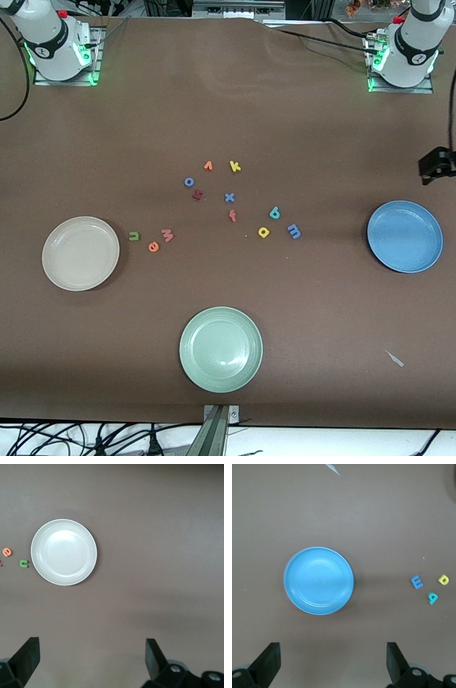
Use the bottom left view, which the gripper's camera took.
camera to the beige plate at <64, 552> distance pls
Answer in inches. approximately 22.0 in
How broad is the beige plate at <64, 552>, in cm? approximately 20.0 cm
